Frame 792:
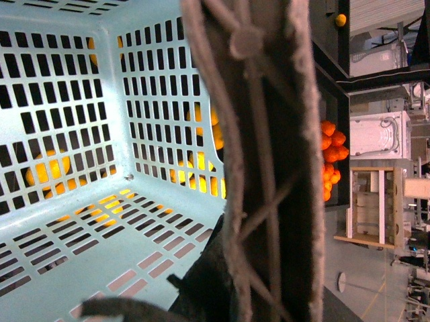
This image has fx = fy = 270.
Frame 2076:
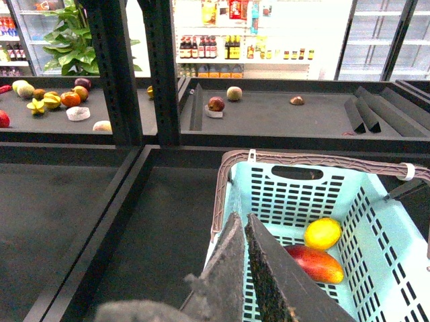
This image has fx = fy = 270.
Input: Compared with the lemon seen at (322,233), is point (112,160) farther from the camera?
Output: Yes.
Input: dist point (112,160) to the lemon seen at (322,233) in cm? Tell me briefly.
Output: Roughly 66.4 cm in a straight line.
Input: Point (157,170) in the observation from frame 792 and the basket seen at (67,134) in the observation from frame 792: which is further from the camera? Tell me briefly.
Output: Point (157,170) in the observation from frame 792 sits farther back.
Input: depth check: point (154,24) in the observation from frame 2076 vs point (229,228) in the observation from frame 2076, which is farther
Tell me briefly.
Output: My answer is point (154,24) in the observation from frame 2076.
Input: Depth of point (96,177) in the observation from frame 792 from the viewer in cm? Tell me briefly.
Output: Approximately 32.6 cm.
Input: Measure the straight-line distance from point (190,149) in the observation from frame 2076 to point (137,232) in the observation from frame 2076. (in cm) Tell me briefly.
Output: Close to 32.5 cm.
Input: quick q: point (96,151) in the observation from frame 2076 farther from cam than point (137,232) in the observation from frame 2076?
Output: Yes.
